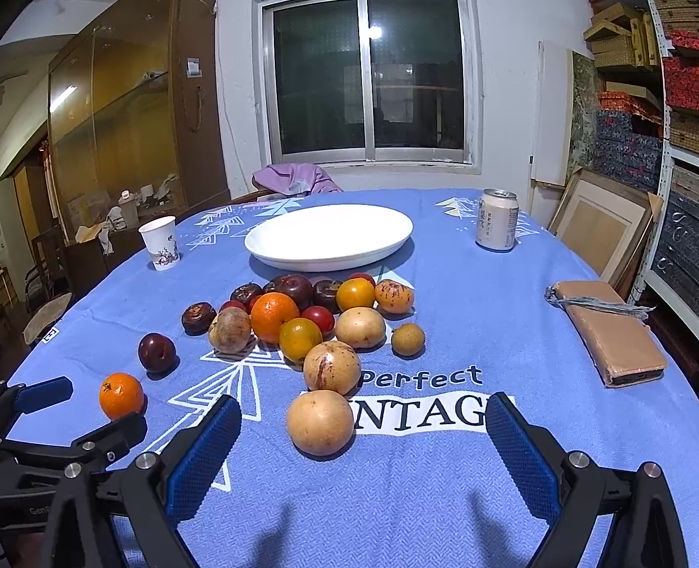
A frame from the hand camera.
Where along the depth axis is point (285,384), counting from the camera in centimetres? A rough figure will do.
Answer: around 24 cm
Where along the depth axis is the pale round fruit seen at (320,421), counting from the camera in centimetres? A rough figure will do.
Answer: around 17 cm
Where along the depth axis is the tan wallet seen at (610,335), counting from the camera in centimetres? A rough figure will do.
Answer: around 21 cm
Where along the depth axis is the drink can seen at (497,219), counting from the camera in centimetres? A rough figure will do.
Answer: around 41 cm
